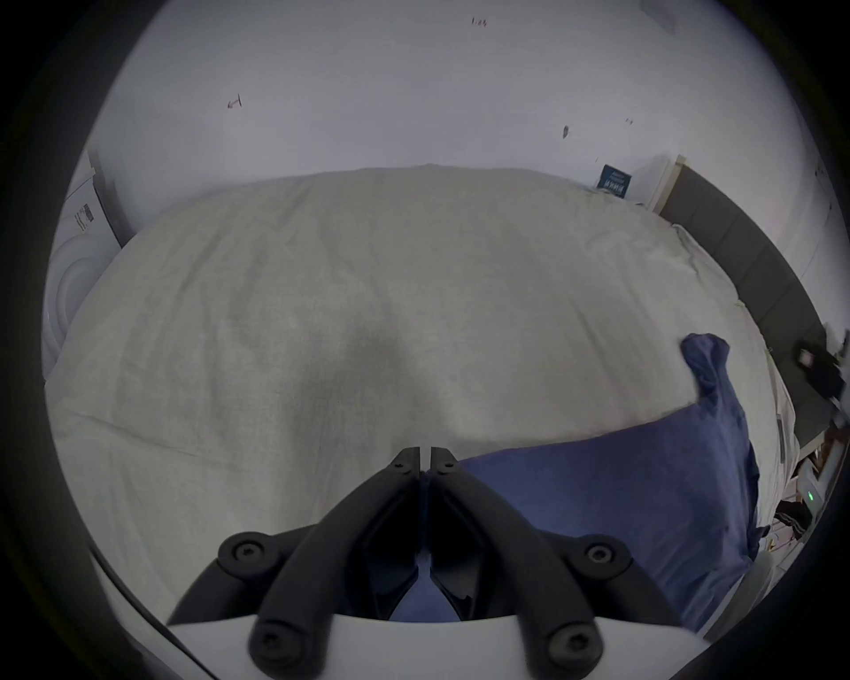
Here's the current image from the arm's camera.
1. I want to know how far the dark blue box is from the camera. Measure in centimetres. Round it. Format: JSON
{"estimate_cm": 66}
